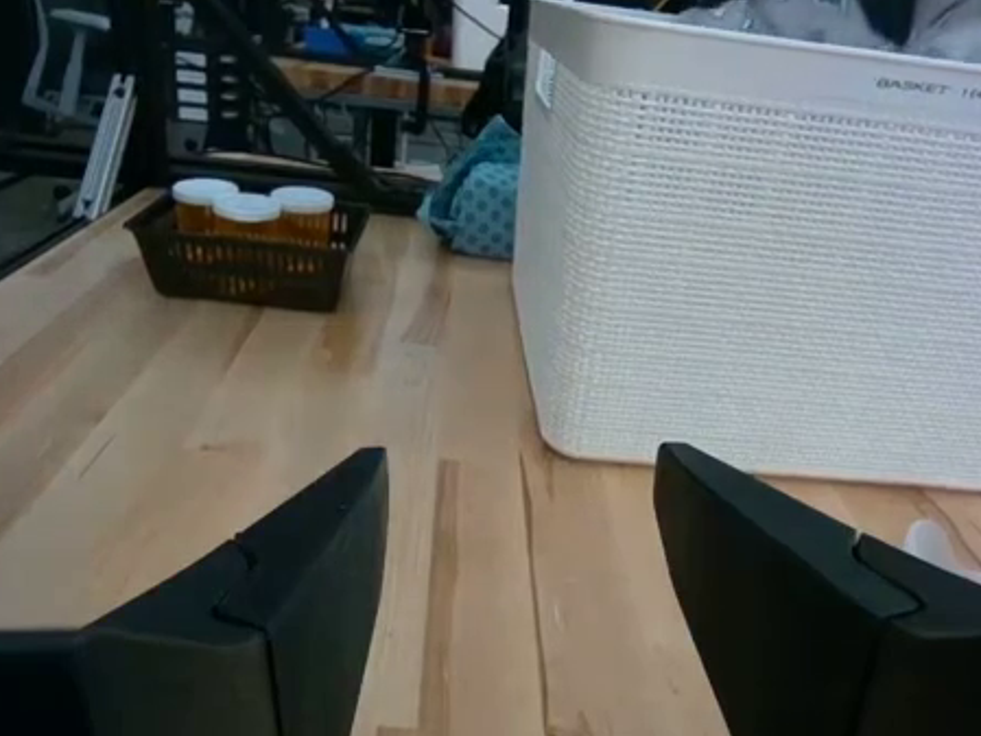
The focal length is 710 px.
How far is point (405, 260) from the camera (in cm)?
62.9
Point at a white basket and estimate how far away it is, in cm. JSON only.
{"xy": [846, 260], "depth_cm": 32.2}
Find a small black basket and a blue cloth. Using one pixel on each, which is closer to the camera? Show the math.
Small black basket: at (263, 271), depth ≈ 48.6 cm
Blue cloth: at (466, 212), depth ≈ 63.1 cm
Compare the depths: 48.6 < 63.1
Closer: small black basket
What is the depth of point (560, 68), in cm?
32.0
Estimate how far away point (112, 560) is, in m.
0.293
